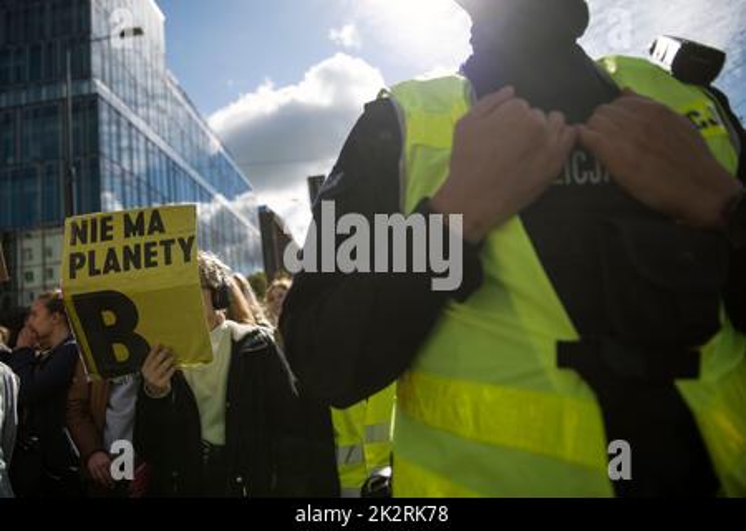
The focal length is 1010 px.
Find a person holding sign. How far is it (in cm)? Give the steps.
Pixel: (231, 414)
Edge pixels: (171, 314), (280, 495)
Size in pixels = √((280 − 171)² + (495 − 314)²) = 211 px
True size ≈ 64.9 cm
Depth = focal length × true size ÷ size in pixels = 1010 × 64.9 ÷ 211 = 310.7 cm
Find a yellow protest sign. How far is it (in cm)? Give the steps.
Pixel: (135, 287)
Edge pixels: (125, 213), (141, 365)
Size in pixels = √((141 − 125)² + (365 − 213)²) = 153 px
True size ≈ 42.0 cm
Depth = focal length × true size ÷ size in pixels = 1010 × 42.0 ÷ 153 = 277.3 cm
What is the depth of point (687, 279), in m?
1.643
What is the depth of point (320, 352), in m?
1.710
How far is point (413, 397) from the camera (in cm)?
177.1
